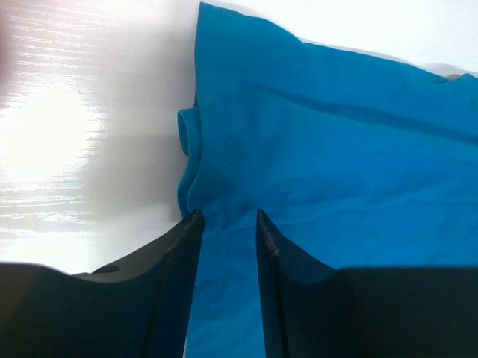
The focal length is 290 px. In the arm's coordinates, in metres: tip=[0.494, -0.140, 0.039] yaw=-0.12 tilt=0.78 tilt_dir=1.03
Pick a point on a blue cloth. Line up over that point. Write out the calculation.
Blue cloth: pixel (352, 145)
Where the gripper would land: (219, 208)
Error right in the image ≈ 0.086 m
Error up in the image ≈ 0.033 m
Image right, in the arm's axes = (cos(yaw), sin(yaw)) = (cos(-0.12), sin(-0.12)) = (0.993, -0.120)
Image up, in the arm's axes = (-sin(yaw), cos(yaw)) = (0.120, 0.993)
Move = error right × image right + error up × image up = 0.086 × (0.993, -0.120) + 0.033 × (0.120, 0.993) = (0.089, 0.022) m
Goal = tip + move = (0.494, -0.140) + (0.089, 0.022) = (0.583, -0.118) m
Length of the move = √(0.089² + 0.022²) = 0.092 m
Lined up to begin with (within 0.02 m)? 0.092 ≥ 0.02, so no
